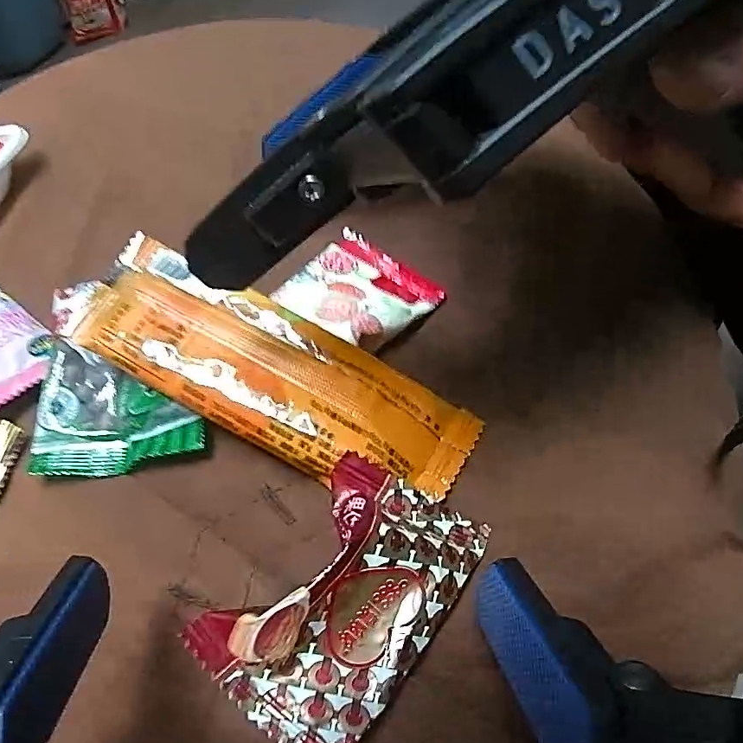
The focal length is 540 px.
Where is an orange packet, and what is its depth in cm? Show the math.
Location: (283, 378)
Edges: (245, 440), (310, 323)
Apparent span = sqrt((310 - 245)^2 + (440 - 323)^2) = 134 px
Real span: about 3.8 cm
Distance from the camera = focal length * real span / apparent span = 540 * 3.8 / 134 = 15.3 cm
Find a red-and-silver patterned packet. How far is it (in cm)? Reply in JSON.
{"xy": [351, 629], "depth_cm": 12.4}
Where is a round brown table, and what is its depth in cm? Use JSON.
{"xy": [567, 404], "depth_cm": 15.0}
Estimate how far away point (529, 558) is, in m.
0.13
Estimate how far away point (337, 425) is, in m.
0.14
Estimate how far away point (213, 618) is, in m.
0.13
